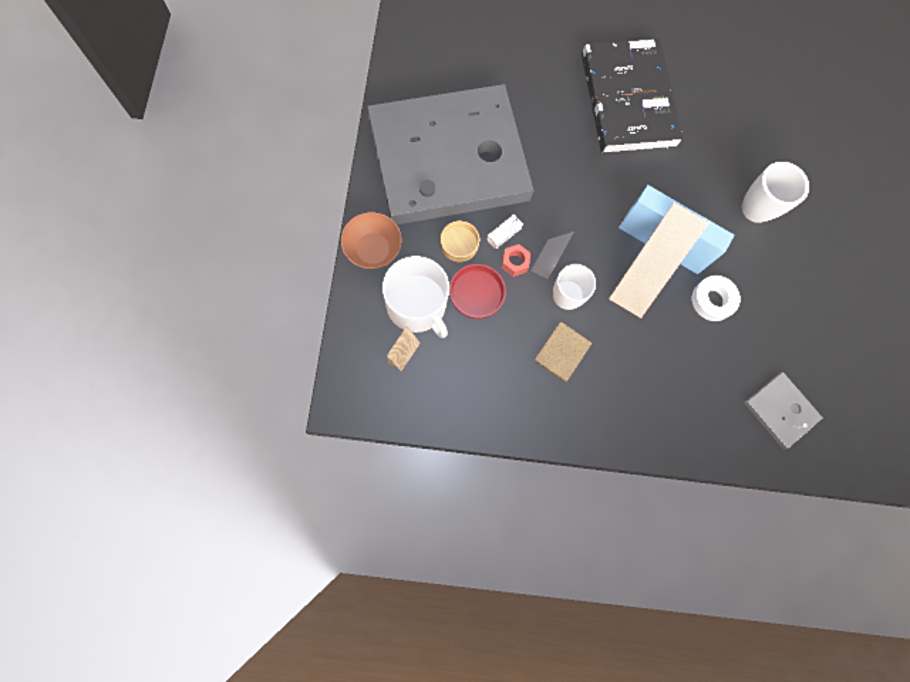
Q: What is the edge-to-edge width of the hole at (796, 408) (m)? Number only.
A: 0.016
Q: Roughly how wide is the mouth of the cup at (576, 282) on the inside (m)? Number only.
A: 0.051
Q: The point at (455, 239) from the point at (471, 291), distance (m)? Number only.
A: 0.087
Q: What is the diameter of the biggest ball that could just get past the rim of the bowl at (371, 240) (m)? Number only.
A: 0.084
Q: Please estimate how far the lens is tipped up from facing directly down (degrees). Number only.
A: 14
